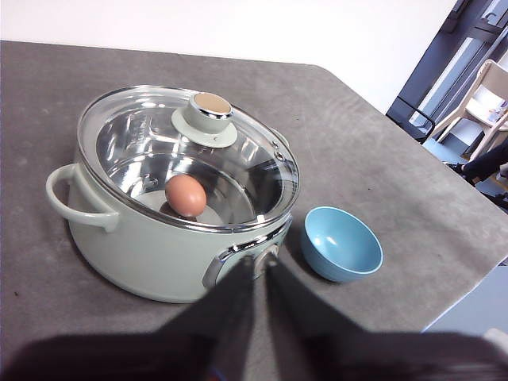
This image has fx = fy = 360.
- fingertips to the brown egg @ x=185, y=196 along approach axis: 0.263 m
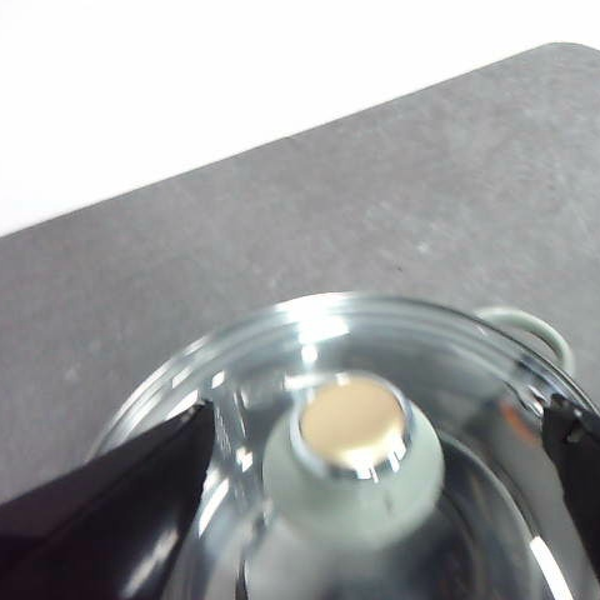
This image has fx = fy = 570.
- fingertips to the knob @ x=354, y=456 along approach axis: 0.052 m
